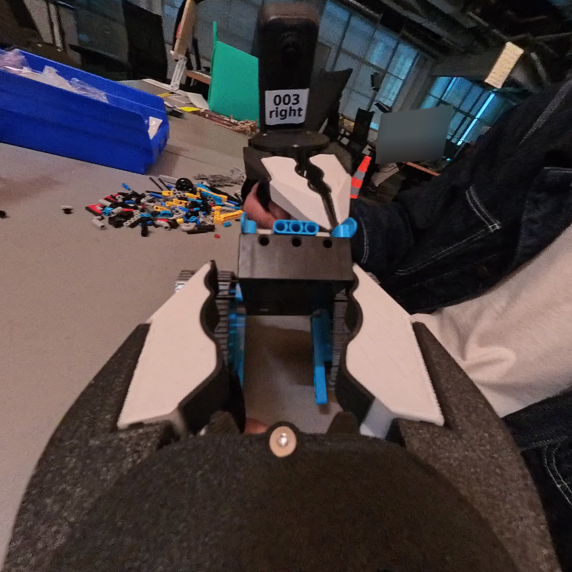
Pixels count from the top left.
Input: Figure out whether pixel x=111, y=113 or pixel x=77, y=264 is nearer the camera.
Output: pixel x=77, y=264
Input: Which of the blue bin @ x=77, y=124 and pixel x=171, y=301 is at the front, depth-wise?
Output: pixel x=171, y=301
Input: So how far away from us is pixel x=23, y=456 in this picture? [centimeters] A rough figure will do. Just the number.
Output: 14
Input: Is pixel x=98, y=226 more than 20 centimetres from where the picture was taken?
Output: yep
